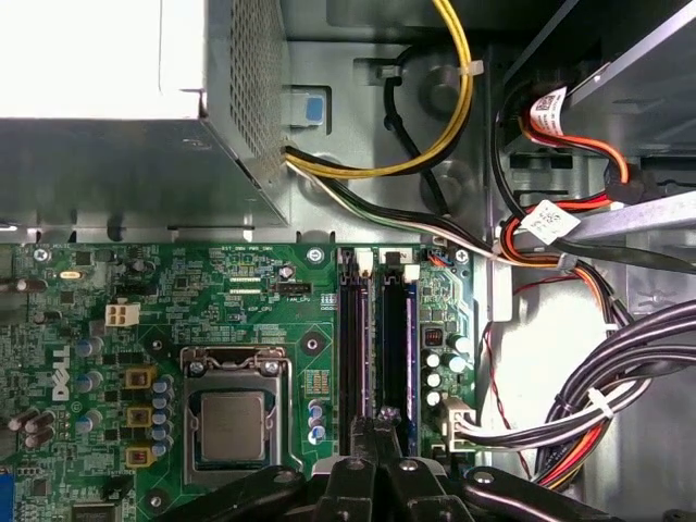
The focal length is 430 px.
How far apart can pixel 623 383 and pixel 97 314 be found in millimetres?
232

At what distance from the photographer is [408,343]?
0.20 metres

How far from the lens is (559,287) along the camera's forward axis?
232 mm

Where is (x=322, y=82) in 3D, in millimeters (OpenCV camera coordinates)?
(-13, -97, 226)

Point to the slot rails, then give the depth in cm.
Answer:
[393, 348], 20.4 cm

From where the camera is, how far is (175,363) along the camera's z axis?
0.21 m

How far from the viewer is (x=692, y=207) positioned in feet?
0.32

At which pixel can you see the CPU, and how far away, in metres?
(232, 418), 0.202 metres

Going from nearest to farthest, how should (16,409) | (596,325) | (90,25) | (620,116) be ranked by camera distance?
(90,25)
(620,116)
(16,409)
(596,325)

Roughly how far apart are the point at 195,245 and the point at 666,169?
247 mm

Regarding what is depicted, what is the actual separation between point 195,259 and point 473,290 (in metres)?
0.14

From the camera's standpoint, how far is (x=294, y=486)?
3.85 inches

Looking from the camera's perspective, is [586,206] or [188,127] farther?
[586,206]

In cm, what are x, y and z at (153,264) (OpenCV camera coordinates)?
(-9.4, -0.1, 20.9)

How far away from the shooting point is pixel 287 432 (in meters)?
0.21

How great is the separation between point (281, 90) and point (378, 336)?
118 mm

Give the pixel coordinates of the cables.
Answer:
[587, 407]

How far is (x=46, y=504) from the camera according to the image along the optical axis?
203 millimetres

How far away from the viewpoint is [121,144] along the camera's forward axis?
0.08m

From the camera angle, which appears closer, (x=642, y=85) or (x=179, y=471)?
(x=642, y=85)
